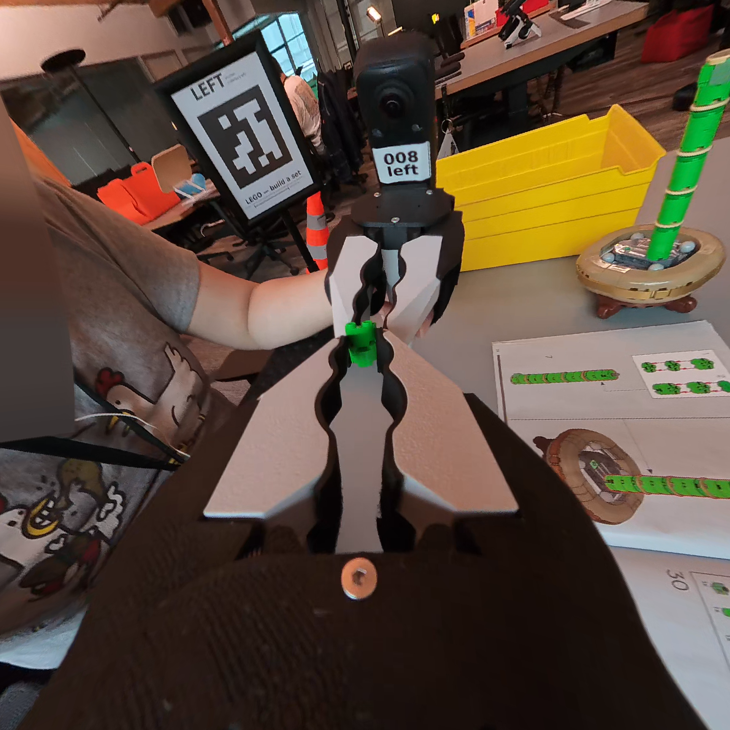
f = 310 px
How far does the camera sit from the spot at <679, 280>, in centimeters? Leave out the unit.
25.2
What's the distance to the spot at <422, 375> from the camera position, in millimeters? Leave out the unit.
105
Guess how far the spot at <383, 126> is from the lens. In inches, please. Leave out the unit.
7.7
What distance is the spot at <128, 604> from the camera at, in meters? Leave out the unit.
0.051
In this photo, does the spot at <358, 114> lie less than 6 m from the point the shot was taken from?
Yes
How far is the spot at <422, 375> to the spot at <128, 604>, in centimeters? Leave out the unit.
8.8
